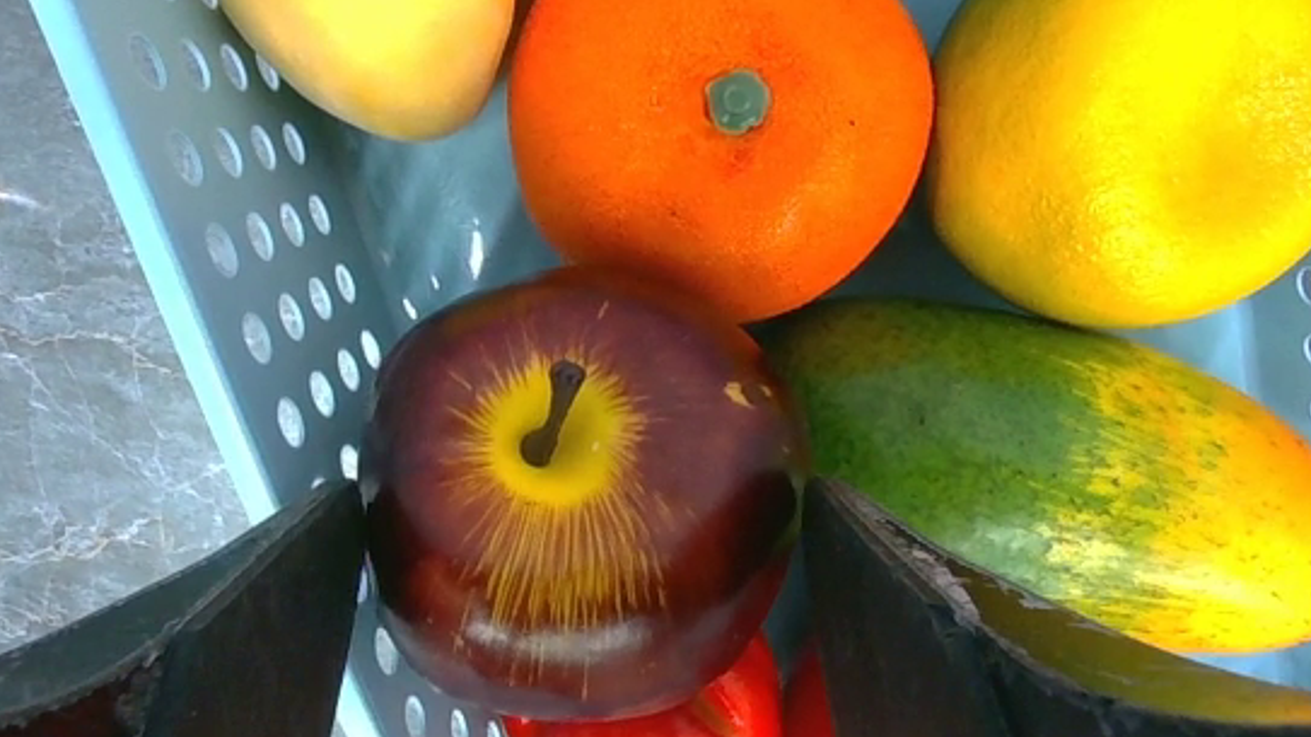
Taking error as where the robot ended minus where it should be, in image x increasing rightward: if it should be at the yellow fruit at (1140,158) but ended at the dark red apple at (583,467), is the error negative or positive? negative
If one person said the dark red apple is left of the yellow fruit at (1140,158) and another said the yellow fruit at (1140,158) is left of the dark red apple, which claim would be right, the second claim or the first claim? the first claim
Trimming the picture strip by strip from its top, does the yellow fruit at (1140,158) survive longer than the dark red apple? no
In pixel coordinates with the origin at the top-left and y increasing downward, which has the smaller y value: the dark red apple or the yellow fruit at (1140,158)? the yellow fruit
